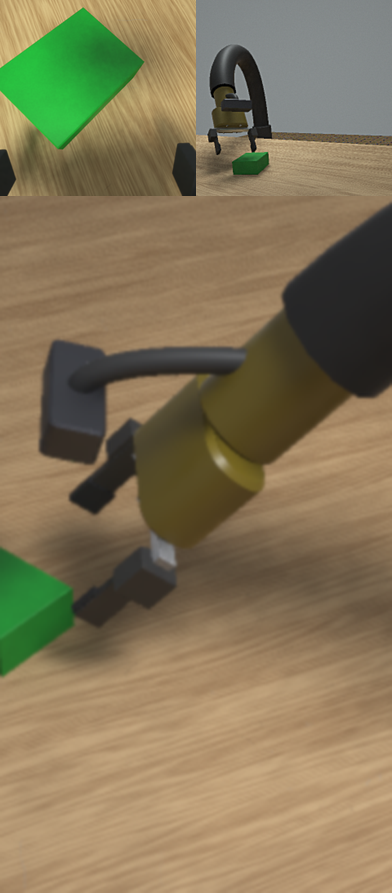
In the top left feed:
range to the box seen at <67, 76> (metres): 0.107
the spot at <23, 25> distance to camera (metres): 0.147
sensor-to-spot at <151, 6> distance (metres): 0.165
which farther the spot at <28, 37> or the spot at <52, 189>: spot at <28, 37>
lens-to-spot at <178, 23> distance (metres): 0.162
camera depth of the spot at <11, 156> (metres): 0.119
the spot at <116, 155> depth (from camera) (metres): 0.124
